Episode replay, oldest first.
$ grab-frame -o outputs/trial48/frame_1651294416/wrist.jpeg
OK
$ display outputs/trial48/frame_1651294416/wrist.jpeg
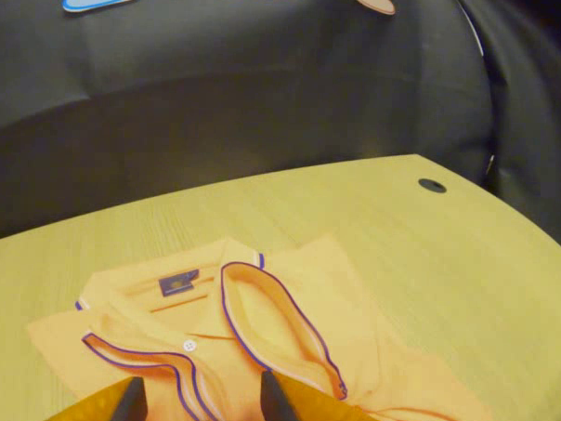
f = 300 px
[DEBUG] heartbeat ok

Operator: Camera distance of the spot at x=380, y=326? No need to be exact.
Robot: About 212 millimetres.
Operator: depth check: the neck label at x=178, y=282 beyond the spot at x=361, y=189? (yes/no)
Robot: No.
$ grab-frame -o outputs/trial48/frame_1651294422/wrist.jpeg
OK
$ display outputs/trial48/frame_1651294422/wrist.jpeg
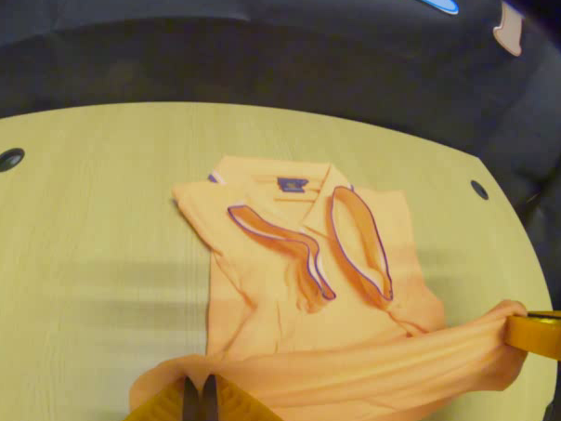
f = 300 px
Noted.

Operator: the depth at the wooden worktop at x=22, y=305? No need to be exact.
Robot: About 196 millimetres.
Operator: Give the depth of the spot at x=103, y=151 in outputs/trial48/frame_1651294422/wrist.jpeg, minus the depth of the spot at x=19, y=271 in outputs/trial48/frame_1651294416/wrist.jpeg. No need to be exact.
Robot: 108 millimetres.
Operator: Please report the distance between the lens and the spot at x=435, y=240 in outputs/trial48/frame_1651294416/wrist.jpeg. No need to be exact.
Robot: About 351 millimetres.
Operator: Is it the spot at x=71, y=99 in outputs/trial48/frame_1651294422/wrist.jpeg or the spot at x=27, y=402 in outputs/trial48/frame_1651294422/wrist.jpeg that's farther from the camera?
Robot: The spot at x=71, y=99 in outputs/trial48/frame_1651294422/wrist.jpeg.
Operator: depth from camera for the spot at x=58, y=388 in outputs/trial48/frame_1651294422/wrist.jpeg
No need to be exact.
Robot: About 156 millimetres.
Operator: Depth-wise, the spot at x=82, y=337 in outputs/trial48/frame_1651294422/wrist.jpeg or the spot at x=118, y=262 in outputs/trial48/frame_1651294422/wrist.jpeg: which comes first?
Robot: The spot at x=82, y=337 in outputs/trial48/frame_1651294422/wrist.jpeg.
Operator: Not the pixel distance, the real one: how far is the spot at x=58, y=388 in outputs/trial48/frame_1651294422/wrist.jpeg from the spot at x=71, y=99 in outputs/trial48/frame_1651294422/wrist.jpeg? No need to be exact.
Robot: About 541 millimetres.
